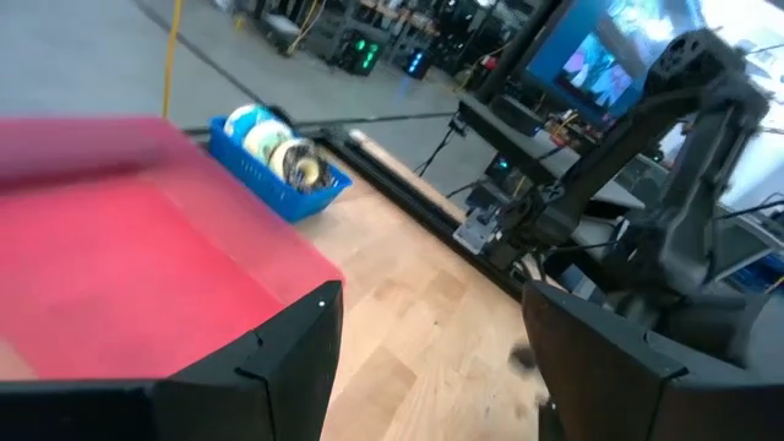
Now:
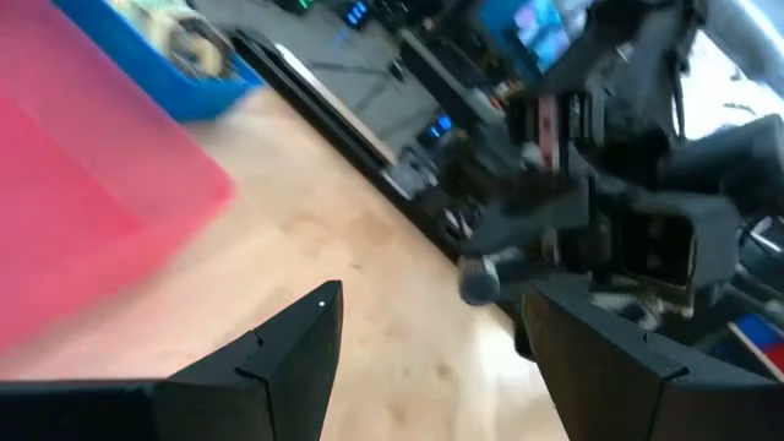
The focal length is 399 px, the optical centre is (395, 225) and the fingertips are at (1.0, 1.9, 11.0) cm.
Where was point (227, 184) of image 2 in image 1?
[331, 268]
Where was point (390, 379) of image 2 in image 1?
[473, 418]
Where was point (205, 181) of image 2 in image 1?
[315, 268]
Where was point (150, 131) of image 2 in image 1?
[275, 237]
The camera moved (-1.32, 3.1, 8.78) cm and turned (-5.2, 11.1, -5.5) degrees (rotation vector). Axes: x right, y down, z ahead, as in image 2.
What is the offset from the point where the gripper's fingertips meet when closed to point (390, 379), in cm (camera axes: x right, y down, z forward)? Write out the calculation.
Same point in image 1: (473, 418)
Lens distortion: small, but the shift is too small to rely on once the turn is undone
Depth by eye ~ 32.0 cm
Right of the camera = (x - centre x) * depth / focal length = (390 - 395) * 32.0 / 399 = -0.4 cm
Down from the camera = (y - centre y) * depth / focal length = (379 - 225) * 32.0 / 399 = 12.4 cm
Offset = (right, down, depth) - fingertips = (-0.4, 12.4, 32.0) - (1.0, 1.9, 11.0) = (-1.4, 10.5, 21.0) cm
Between the fingers? no
